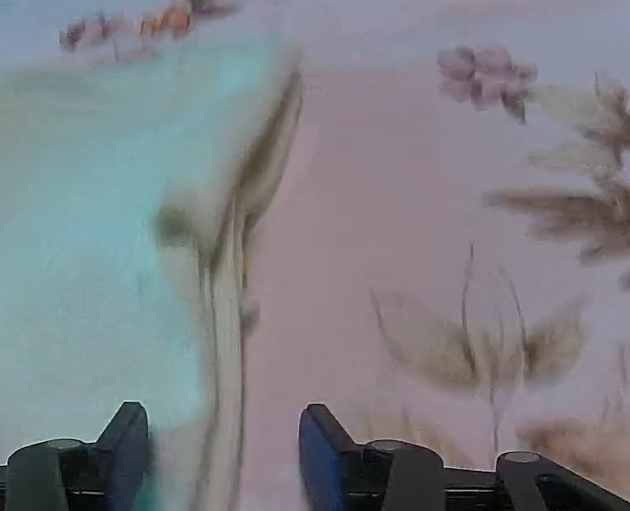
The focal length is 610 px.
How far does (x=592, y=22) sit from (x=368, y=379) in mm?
249

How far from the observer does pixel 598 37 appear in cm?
28.9

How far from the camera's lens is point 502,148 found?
0.240 meters

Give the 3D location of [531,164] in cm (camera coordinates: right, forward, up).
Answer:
(8.6, 23.0, 3.5)

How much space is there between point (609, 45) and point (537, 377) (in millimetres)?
204

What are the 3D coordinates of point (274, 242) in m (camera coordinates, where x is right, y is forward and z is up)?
(-0.015, 0.224, 0.005)

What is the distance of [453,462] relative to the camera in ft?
0.513

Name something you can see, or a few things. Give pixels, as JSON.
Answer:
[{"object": "garment", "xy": [28, 229]}]

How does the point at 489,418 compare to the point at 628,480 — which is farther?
the point at 489,418

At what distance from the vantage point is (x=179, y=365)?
0.494 feet

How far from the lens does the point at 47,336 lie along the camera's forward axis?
159 mm

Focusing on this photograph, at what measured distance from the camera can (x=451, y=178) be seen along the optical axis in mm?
232

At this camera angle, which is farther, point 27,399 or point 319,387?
point 319,387

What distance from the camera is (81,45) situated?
372 mm

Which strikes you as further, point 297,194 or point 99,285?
point 297,194

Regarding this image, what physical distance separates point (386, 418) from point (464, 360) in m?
0.030

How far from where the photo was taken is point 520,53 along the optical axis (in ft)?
0.943

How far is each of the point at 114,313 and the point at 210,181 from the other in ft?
0.162
